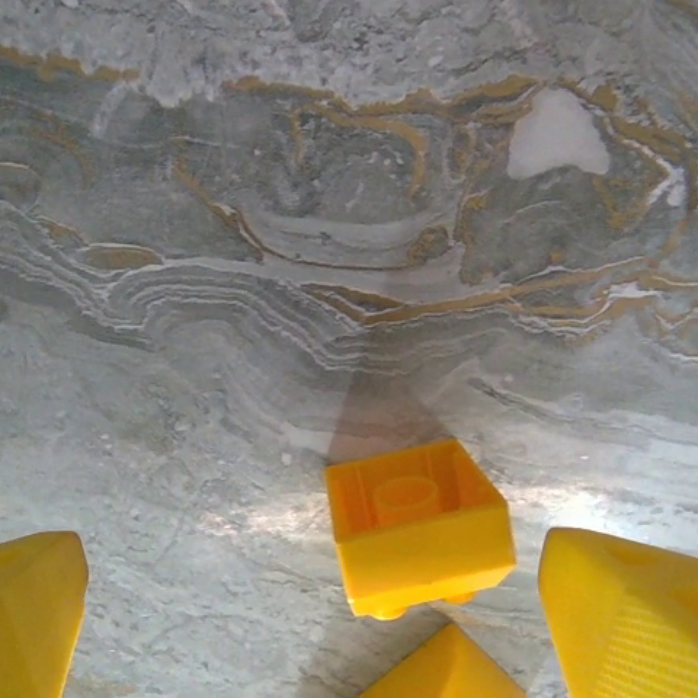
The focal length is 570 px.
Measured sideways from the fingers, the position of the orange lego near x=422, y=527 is 2 centimetres to the right.
